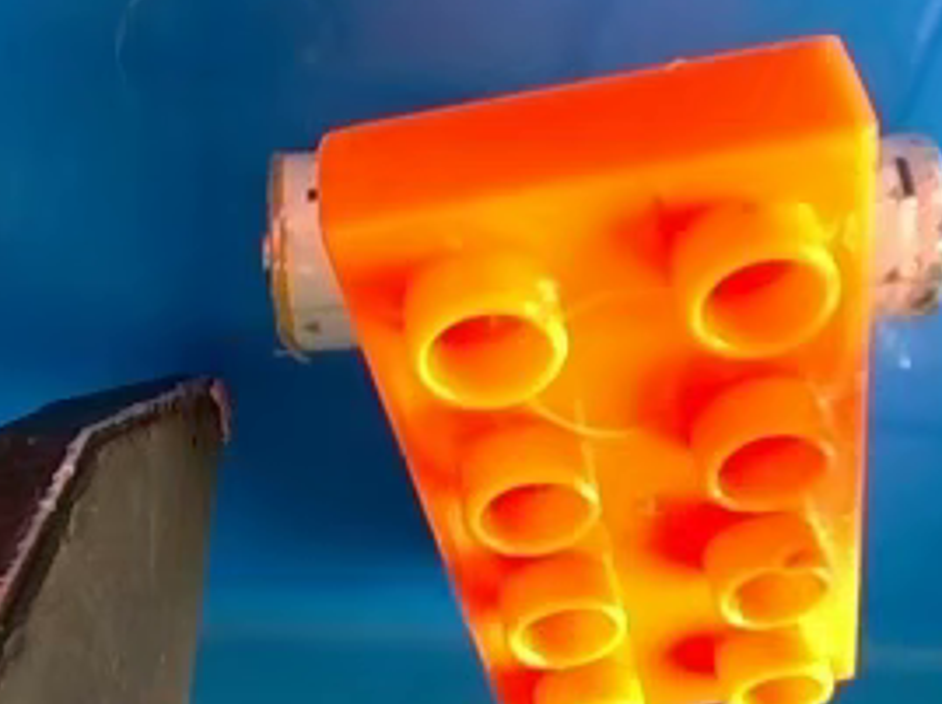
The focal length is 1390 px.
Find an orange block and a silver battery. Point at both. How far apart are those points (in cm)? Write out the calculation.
Orange block: at (625, 383), depth ≈ 9.3 cm
Silver battery: at (292, 250), depth ≈ 8.8 cm
Difference in the image plane ≈ 2.3 cm
Depth difference = 9.3 - 8.8 = 0.5 cm
Distance = √(difference in the image plane² + depth difference²) = √(2.3² + 0.5²) = 2.4 cm
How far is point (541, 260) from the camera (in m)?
0.086
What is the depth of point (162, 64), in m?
0.098
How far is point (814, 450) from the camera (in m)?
0.098
